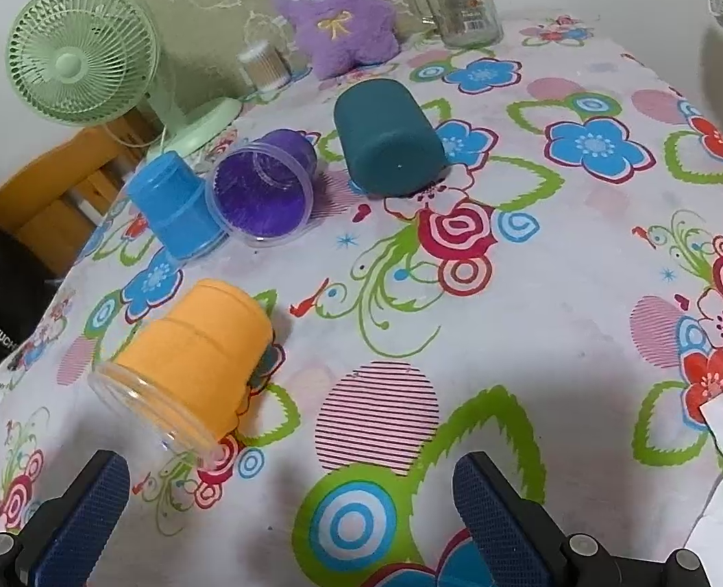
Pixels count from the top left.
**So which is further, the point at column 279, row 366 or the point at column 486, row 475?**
The point at column 279, row 366.

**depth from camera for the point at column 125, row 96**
Roughly 45.1 cm.

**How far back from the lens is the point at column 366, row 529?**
Roughly 15.1 cm.

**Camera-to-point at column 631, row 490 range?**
Roughly 12.4 cm.

